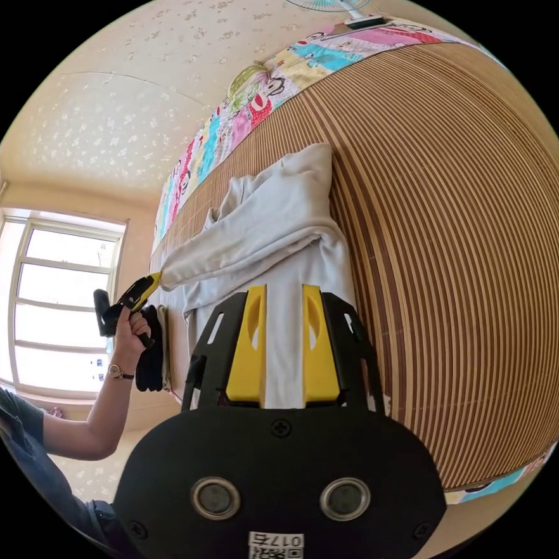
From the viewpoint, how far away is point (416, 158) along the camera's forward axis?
16.7 cm

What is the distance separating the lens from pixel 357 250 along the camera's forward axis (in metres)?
0.22

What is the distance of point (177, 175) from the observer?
1151mm

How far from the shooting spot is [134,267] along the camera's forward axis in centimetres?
153.5

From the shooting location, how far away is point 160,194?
5.391 ft

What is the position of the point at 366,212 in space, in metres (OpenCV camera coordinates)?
(0.116, -0.093, 0.215)

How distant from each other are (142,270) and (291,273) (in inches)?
77.87

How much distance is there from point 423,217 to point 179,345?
0.78 meters

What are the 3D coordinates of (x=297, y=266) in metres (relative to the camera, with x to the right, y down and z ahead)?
(0.029, -0.021, 0.282)

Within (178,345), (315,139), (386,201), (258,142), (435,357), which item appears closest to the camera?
(435,357)

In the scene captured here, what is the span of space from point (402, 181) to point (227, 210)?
0.39 metres

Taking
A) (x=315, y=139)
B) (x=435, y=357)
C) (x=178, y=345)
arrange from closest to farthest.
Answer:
(x=435, y=357) < (x=315, y=139) < (x=178, y=345)

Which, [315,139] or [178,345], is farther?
[178,345]

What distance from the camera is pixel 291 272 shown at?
0.29 meters

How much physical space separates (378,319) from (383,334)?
0.02m

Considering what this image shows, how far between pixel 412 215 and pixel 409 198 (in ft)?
0.08

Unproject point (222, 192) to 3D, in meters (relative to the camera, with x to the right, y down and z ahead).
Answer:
(-0.181, -0.276, 0.514)

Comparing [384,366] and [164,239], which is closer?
[384,366]

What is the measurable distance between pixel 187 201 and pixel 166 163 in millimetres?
1090

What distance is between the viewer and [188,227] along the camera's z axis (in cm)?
66.7

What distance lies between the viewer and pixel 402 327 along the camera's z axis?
6.65 inches

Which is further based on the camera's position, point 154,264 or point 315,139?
point 154,264

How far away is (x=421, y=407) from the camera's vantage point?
129 mm
